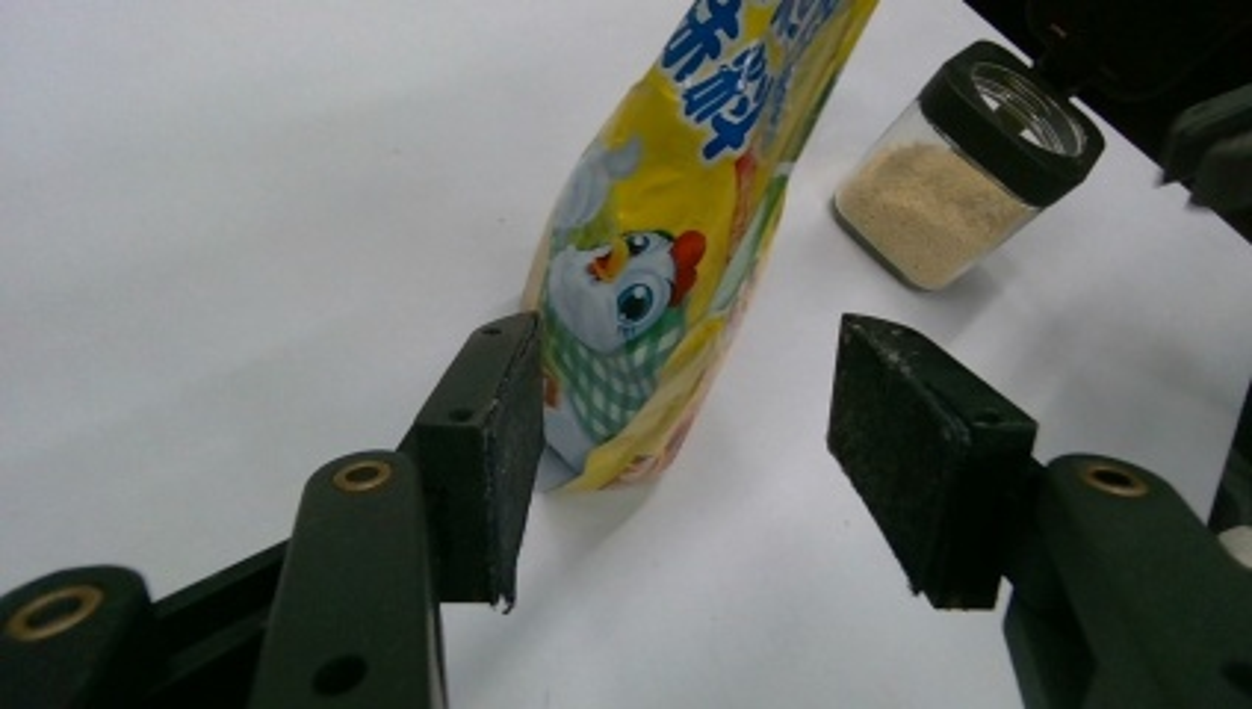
Operator: Teleop here, how wide is the jar at pixel <987, 146> so I can set the jaws, in mm? Number only.
Robot: 67
Operator: Could you estimate how far the dark lid at pixel <967, 104> is from the camera, in mm? Number only.
Robot: 252
